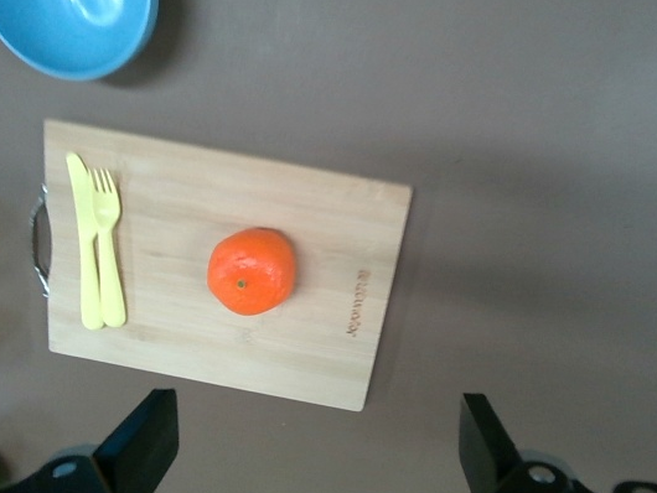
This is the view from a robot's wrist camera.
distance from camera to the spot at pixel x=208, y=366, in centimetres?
about 49.6 centimetres
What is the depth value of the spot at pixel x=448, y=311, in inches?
about 18.3 inches
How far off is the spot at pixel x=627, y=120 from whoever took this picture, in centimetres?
about 39.5 centimetres
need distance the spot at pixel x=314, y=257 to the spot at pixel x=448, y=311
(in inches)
about 5.6 inches
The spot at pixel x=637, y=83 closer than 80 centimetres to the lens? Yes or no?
yes
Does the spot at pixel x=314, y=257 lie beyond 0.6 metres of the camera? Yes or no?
no
